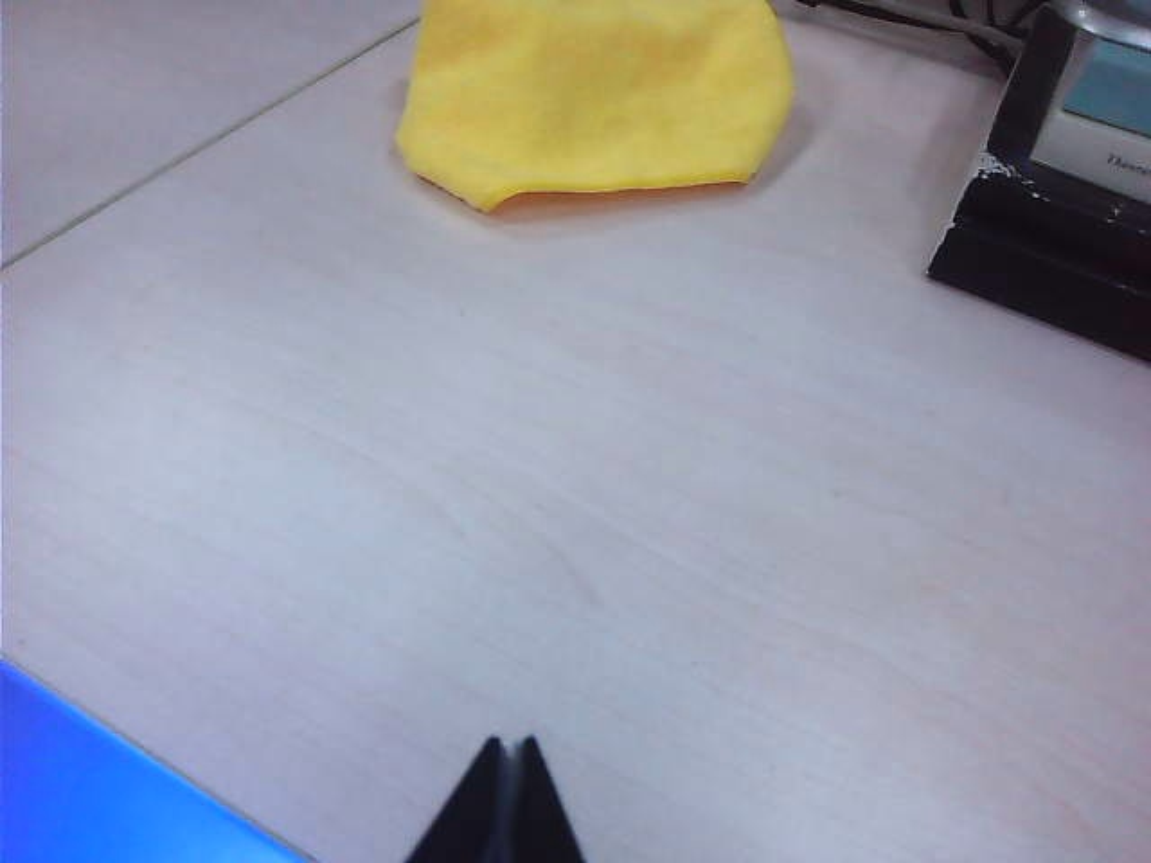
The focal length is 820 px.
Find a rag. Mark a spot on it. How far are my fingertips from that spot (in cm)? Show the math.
Where the fingertips would meet: at (509, 747), depth ≈ 9.6 cm
Rag: at (597, 94), depth ≈ 39.6 cm
Ahead = object depth - fingertip depth = 39.6 - 9.6 = 30.0 cm
Right of the fingertips ≈ 1.5 cm
Down from the fingertips ≈ -19.9 cm
Total distance = √(ahead² + right² + down²) = √(30.0² + 1.5² + (-19.9)²) = 36.0 cm
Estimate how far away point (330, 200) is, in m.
0.366
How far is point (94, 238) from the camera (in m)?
0.334
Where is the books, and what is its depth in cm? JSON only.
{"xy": [1061, 180], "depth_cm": 34.6}
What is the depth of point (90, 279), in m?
0.318
